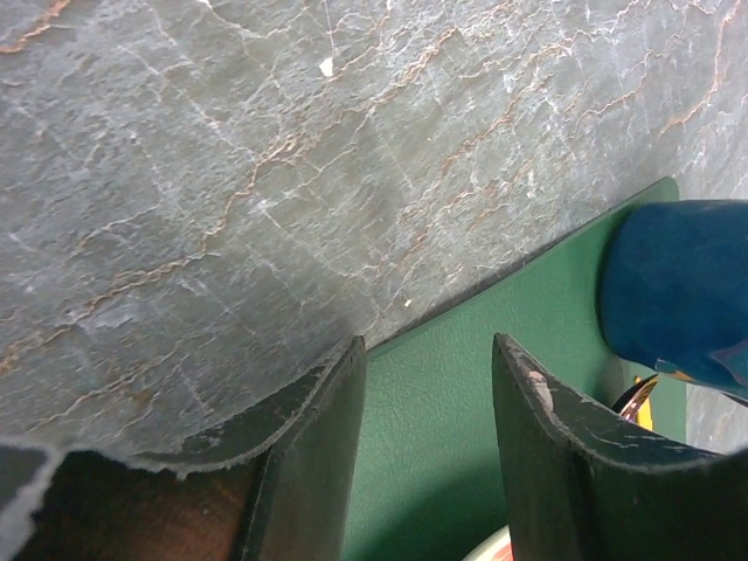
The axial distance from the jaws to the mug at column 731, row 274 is 4.6 cm.
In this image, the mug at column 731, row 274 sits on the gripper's right.
